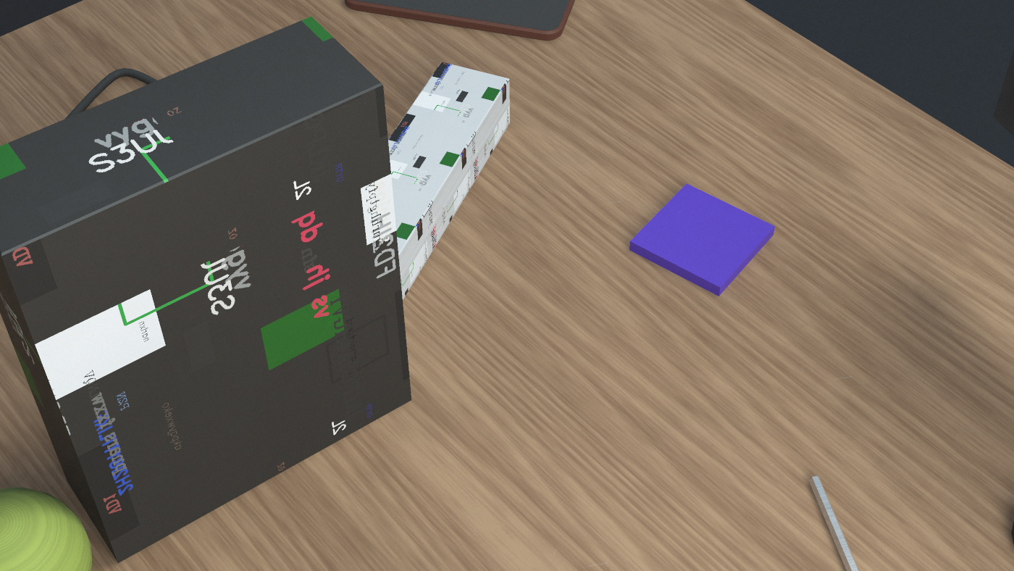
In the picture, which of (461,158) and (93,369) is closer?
(93,369)

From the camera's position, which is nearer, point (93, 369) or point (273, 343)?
point (93, 369)

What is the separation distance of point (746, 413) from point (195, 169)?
12.89 inches

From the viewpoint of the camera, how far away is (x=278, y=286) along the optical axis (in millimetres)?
640

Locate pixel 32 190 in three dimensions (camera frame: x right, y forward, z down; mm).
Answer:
(-184, 559, -37)

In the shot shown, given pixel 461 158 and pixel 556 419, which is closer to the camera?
pixel 556 419

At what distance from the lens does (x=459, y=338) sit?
0.787m

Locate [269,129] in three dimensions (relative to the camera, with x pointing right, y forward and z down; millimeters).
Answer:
(-96, 583, -63)

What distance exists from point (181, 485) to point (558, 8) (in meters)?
0.448

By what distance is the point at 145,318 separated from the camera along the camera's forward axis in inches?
23.69

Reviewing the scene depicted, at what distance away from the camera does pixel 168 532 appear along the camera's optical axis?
27.59 inches

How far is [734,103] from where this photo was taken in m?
0.920

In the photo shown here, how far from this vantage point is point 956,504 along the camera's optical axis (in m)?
0.711

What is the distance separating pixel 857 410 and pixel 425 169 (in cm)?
27.4

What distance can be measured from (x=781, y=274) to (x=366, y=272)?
0.871ft

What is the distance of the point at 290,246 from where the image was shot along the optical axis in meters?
0.628

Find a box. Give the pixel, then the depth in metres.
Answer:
(206, 279), 0.609 metres

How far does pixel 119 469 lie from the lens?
0.651 m
